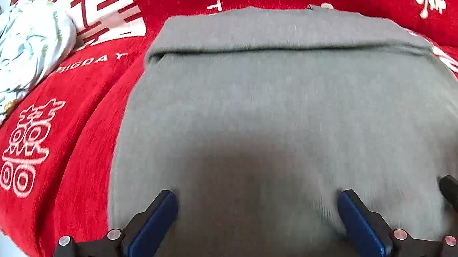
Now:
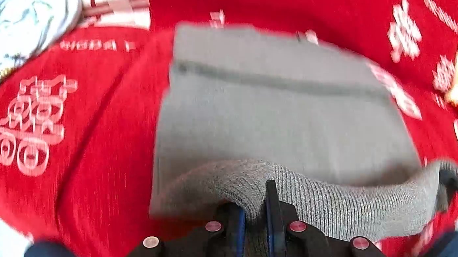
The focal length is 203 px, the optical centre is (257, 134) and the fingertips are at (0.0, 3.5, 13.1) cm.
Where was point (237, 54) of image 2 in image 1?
[228, 29]
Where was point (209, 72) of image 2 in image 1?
[192, 53]
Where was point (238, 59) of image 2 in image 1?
[230, 33]
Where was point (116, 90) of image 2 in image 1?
[103, 99]
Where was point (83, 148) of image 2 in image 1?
[64, 162]
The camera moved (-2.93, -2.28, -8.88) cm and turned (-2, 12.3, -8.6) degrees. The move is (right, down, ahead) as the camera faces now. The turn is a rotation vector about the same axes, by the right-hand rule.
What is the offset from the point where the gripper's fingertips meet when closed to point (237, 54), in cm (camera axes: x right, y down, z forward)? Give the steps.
In image 1: (228, 29)
Lens distortion: too large to triangulate
Depth ≈ 32.8 cm
Right of the camera ≈ -3.4 cm
Down from the camera ≈ -13.8 cm
From the fingertips = (right, down, depth) − fingertips = (-3.4, -13.8, 32.8) − (0.0, 3.5, 13.1) = (-3.4, -17.3, 19.7) cm
Between the fingers? no
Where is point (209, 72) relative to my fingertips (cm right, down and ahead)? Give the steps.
In image 1: (192, 53)
Lens distortion: significant, but it mostly cancels in the depth
Corrected for the turn = (192, 53) rotated by (2, -12.3, 8.6) degrees = (154, 23)
Parallax in x = 154 − 209 = -55 px
Pixels from centre = 154 − 257 = -103 px
Depth = (focal length × move right − pixels from centre × move ahead) ÷ parallax = (203 × (-2.93) − (-103) × (-8.88)) ÷ (-55) = (-594.79 − 914.64) ÷ (-55) = -1509.43 ÷ (-55) = 27.4 cm
Right of the camera ≈ -6.9 cm
Down from the camera ≈ -8.9 cm
From the fingertips = (right, down, depth) − fingertips = (-6.9, -8.9, 27.4) − (0.0, 3.5, 13.1) = (-6.9, -12.4, 14.3) cm
Between the fingers? no
